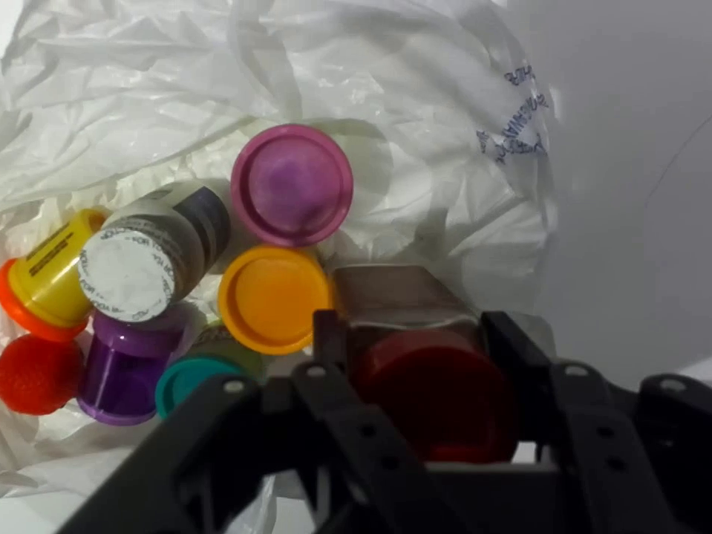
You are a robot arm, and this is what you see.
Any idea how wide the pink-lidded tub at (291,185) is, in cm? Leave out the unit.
5.0
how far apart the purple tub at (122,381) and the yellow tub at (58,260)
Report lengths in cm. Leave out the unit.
7.0
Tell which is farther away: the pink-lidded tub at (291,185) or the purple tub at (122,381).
purple tub
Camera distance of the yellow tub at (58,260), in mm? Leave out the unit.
259
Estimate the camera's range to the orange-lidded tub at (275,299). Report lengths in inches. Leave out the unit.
9.6
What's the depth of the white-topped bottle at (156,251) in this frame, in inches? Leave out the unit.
8.1
